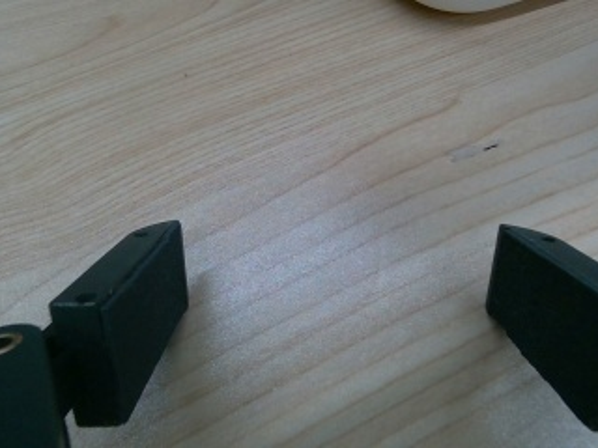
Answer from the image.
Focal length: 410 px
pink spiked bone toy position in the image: No pink spiked bone toy in view
